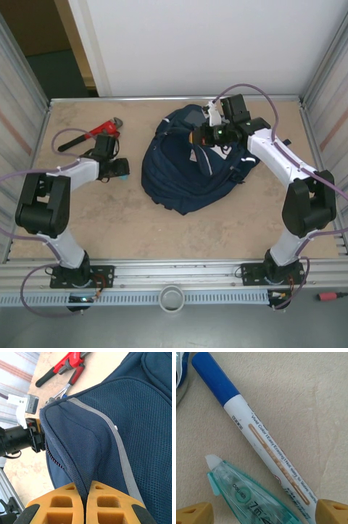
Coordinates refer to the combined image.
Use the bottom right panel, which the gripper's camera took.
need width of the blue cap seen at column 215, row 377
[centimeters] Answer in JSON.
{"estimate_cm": 1.3}

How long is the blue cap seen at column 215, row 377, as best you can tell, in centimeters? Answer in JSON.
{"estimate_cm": 3.5}

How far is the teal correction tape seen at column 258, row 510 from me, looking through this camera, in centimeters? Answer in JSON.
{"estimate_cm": 9.7}

